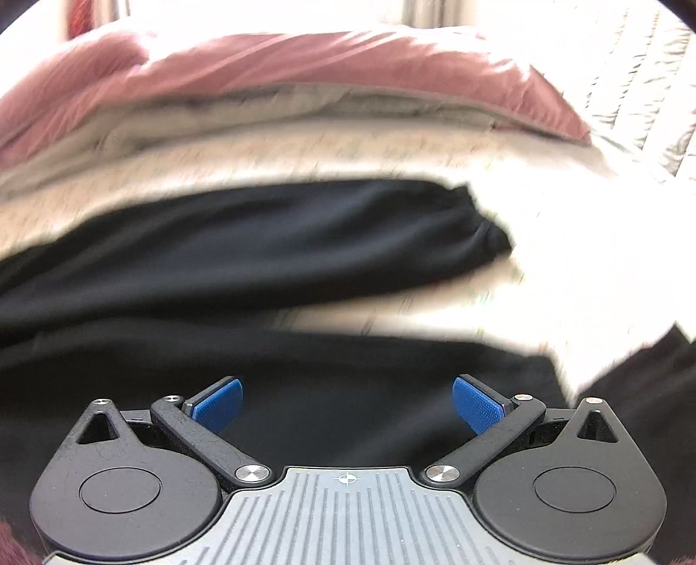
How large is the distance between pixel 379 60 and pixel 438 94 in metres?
0.139

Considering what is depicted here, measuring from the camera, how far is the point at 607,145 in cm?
67.3

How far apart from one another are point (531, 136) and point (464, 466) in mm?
765

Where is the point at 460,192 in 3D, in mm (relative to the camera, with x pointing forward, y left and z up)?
(346, -126, 127)

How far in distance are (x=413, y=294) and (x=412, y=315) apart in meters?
0.021

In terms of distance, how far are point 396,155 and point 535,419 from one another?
44.1 cm

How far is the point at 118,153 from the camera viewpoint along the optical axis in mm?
467

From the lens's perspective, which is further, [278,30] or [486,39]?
[486,39]

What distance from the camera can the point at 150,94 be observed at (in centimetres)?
44.5

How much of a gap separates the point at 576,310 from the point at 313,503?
301mm

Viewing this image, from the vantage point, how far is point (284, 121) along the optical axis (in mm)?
524

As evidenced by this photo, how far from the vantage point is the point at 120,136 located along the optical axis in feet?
1.570

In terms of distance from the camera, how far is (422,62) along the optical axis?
0.508m

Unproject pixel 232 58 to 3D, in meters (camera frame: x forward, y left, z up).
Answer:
(0.458, 0.225, 0.466)

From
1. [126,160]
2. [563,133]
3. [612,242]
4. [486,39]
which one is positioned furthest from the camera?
[486,39]

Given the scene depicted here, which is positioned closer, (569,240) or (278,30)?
(569,240)

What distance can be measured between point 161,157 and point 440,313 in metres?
0.494

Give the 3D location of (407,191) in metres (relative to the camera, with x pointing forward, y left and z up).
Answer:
(0.329, -0.061, 0.119)

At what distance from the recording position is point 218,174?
1.258 feet

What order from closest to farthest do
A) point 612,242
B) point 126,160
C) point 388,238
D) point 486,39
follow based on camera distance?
point 388,238 < point 612,242 < point 126,160 < point 486,39

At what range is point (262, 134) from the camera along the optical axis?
18.79 inches

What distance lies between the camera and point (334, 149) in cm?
44.2

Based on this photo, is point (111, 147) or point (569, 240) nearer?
point (569, 240)
